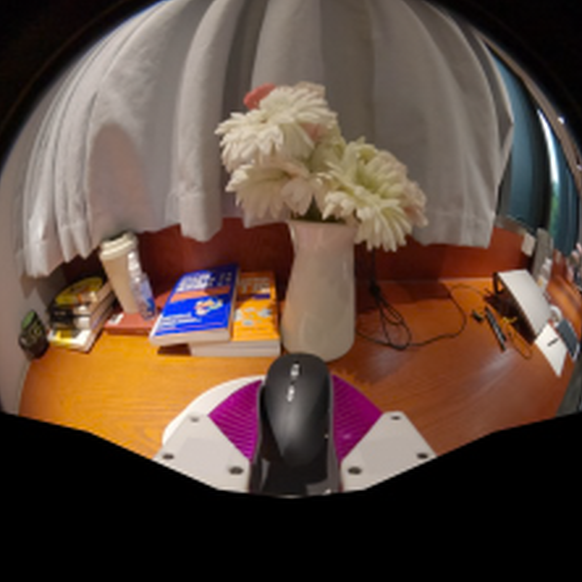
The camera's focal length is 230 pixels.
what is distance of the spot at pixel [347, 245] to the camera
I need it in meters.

roughly 0.278 m

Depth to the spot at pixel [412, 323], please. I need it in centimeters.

roughly 42.5 cm

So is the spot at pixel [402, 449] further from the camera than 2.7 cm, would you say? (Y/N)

Y

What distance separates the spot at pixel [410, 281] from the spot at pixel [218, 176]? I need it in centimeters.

roughly 53.1 cm

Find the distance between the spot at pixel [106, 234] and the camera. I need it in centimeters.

roughly 31.4 cm

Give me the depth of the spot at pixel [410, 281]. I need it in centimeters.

roughly 57.0 cm

